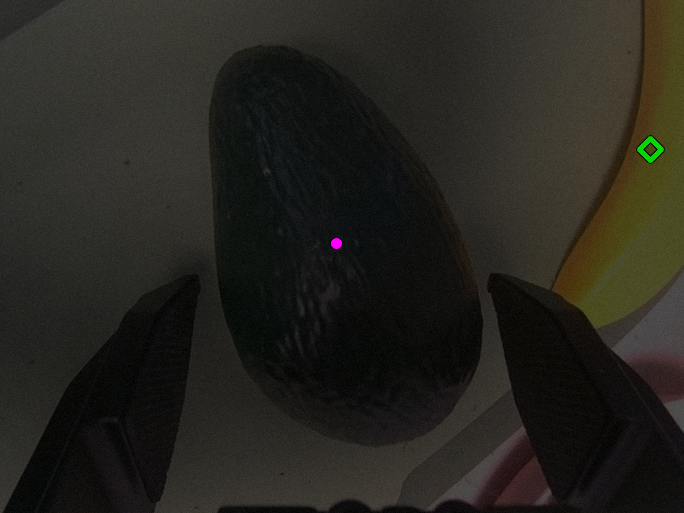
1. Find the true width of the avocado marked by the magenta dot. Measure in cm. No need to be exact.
5 cm
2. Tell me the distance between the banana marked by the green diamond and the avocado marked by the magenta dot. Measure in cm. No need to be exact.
15 cm
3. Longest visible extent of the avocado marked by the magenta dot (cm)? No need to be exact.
9 cm
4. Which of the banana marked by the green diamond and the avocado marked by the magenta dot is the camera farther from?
the banana
